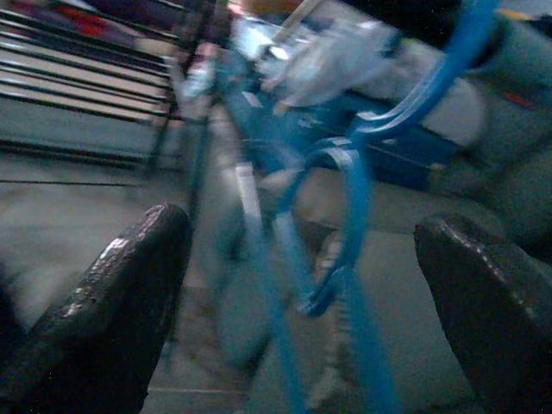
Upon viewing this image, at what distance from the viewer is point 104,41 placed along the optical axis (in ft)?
3.045

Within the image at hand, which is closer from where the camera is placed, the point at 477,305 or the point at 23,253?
the point at 477,305

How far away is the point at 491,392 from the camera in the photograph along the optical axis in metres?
0.071

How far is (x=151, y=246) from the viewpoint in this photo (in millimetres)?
74

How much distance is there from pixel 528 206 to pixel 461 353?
2.956 feet

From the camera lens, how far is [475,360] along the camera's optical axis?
0.075m

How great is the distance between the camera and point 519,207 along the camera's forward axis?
81.0cm

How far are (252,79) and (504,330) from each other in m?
0.866

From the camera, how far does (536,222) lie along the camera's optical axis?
2.605 feet

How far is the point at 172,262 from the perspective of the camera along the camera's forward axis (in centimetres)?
8.4

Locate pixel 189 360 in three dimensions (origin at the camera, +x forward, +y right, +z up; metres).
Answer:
(0.834, -0.211, -0.375)

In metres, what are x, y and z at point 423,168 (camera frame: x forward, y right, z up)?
(0.793, 0.334, 0.082)

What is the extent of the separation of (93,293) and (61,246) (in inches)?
39.42

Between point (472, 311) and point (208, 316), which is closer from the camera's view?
point (472, 311)

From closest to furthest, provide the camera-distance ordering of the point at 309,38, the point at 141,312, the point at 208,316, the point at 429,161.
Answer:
the point at 141,312 → the point at 309,38 → the point at 429,161 → the point at 208,316

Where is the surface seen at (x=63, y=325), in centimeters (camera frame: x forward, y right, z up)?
(5.6, -3.5, -2.0)

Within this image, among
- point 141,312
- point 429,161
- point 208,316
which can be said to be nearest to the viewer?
point 141,312

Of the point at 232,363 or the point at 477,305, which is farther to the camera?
the point at 232,363

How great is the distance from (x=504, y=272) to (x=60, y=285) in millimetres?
972

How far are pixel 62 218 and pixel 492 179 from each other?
3.748 feet

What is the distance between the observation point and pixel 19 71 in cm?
90.7

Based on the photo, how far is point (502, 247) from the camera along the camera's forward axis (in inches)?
2.89

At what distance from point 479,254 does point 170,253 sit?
68mm
